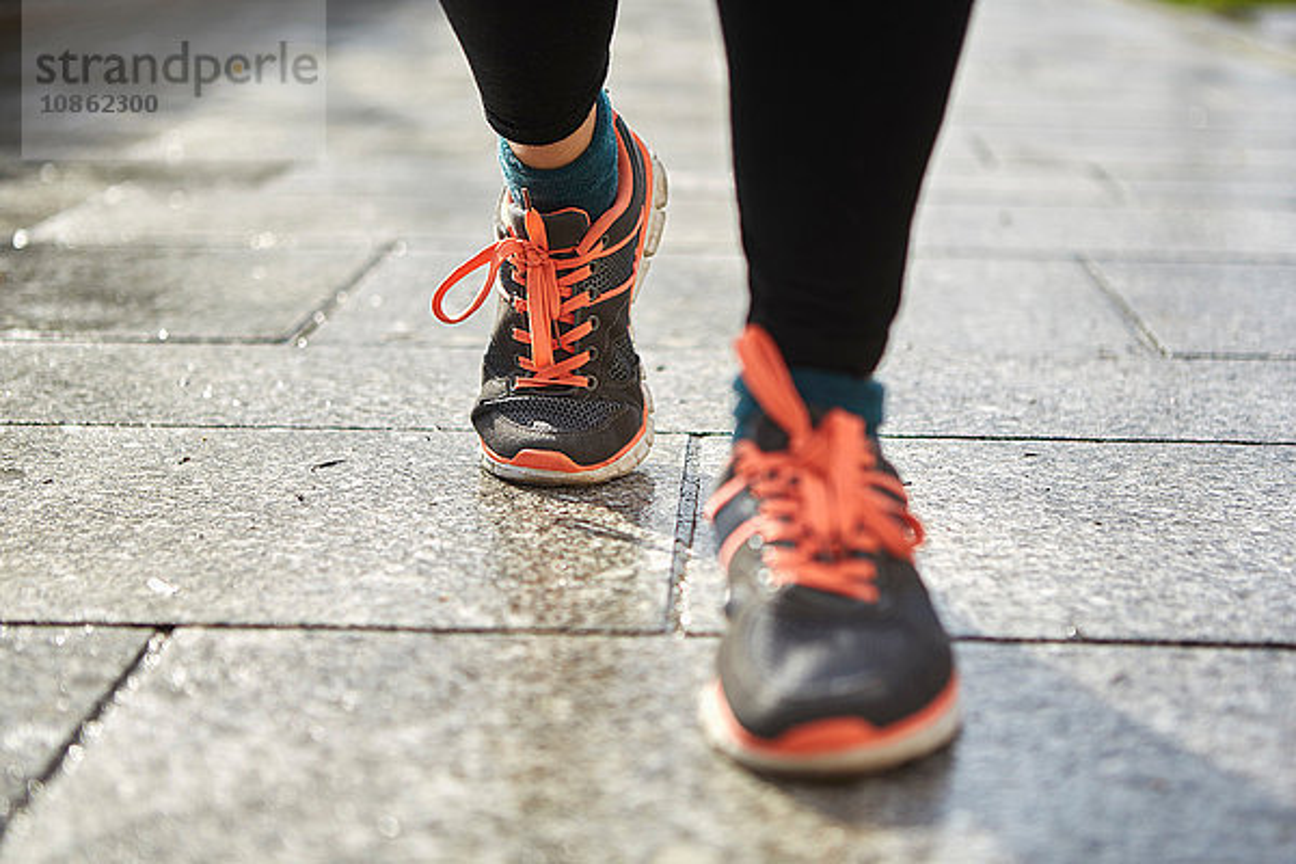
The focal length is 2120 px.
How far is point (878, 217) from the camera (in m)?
0.848
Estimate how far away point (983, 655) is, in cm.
91.1
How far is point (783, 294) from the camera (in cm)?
85.7
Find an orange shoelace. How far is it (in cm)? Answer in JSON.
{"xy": [819, 487], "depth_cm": 85.8}
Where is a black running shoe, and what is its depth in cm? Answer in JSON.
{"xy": [821, 595], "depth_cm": 85.6}
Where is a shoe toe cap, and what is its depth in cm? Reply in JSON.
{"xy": [828, 664], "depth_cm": 83.7}
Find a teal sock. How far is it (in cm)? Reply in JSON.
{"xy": [819, 398], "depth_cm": 86.8}
